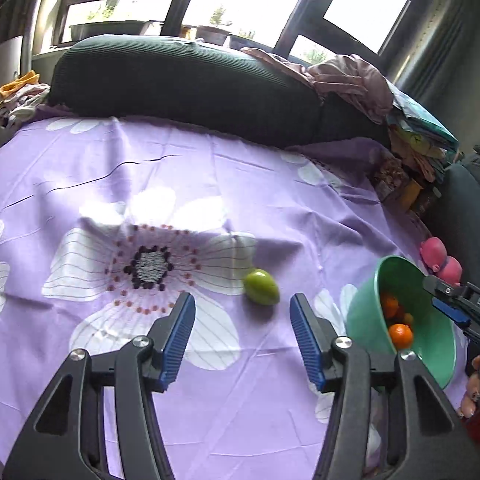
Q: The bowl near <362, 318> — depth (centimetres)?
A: The camera is 22.0 centimetres from the bowl near <362, 318>.
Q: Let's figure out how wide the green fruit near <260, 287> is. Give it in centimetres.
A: Somewhere near 4.6 centimetres.
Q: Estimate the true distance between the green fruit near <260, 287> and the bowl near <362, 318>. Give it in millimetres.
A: I'd say 121 millimetres.
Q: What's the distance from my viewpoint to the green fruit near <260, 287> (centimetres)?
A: 23.4 centimetres or so.
